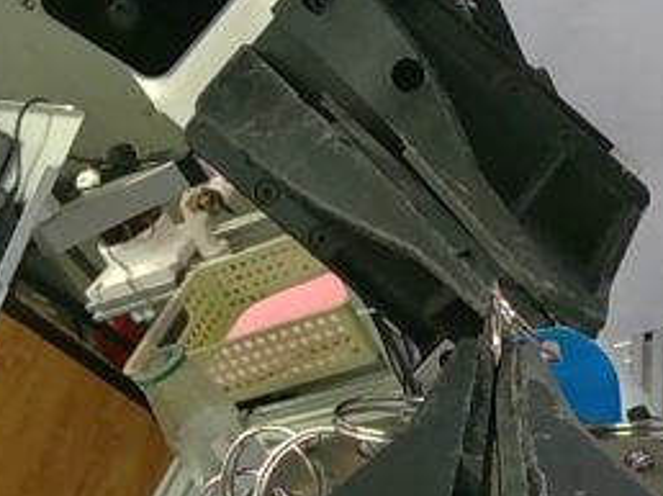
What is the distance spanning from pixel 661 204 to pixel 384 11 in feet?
2.081

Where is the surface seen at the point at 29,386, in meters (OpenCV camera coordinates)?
(-0.688, 0.322, 2.491)

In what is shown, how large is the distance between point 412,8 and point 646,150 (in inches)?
22.70

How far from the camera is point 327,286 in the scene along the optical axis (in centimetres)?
113.6

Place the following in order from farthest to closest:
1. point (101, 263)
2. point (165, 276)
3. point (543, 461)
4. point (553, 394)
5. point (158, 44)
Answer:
point (101, 263)
point (165, 276)
point (158, 44)
point (553, 394)
point (543, 461)

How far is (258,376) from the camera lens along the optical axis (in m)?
1.119

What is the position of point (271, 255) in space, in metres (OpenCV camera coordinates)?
(-0.071, 0.009, 1.299)

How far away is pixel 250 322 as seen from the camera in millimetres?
1220

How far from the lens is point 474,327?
242mm

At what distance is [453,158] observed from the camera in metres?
0.212

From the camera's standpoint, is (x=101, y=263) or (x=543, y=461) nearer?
(x=543, y=461)

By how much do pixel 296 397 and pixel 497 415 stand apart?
999 mm

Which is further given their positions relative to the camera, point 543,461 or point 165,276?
point 165,276

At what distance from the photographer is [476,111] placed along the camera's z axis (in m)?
0.249

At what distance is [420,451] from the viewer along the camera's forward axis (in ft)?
0.325

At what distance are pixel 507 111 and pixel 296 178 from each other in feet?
0.185

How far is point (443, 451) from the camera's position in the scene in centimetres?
9.8

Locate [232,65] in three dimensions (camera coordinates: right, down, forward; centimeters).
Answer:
(-2.3, -4.3, 24.5)

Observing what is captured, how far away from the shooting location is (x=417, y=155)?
21.8 cm

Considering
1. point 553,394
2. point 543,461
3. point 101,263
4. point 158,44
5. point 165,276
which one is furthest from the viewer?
point 101,263

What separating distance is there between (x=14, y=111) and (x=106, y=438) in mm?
1869

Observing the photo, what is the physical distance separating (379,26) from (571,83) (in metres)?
0.582

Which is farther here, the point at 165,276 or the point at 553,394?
the point at 165,276
